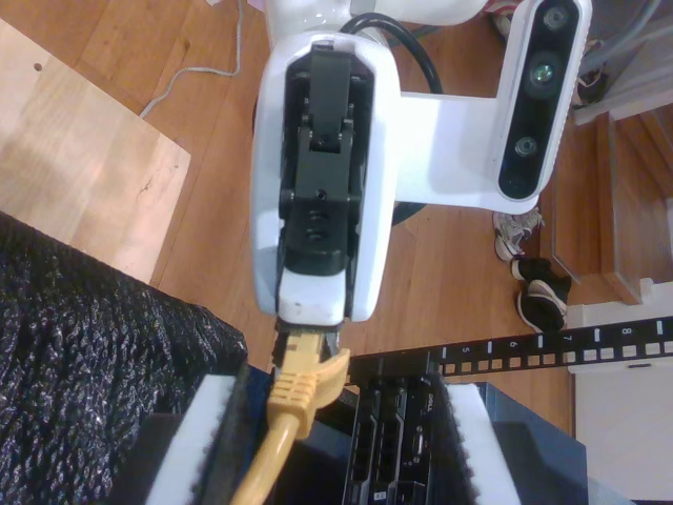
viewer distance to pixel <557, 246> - 3.319 m
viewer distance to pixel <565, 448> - 0.625 m
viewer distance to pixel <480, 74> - 3.437 m
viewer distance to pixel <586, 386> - 3.407 m
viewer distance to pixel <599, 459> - 3.212 m
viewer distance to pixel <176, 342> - 0.556 m
